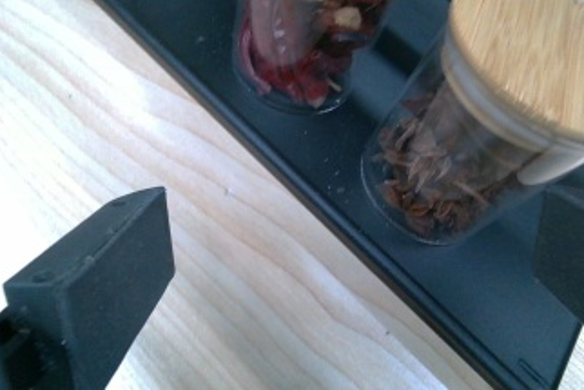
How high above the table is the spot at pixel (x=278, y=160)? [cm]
2.0 centimeters

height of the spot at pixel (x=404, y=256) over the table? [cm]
1.5 centimeters

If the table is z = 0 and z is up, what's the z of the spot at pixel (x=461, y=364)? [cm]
0.0 centimeters

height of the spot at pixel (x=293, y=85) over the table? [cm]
2.9 centimeters

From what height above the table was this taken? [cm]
16.4 centimeters

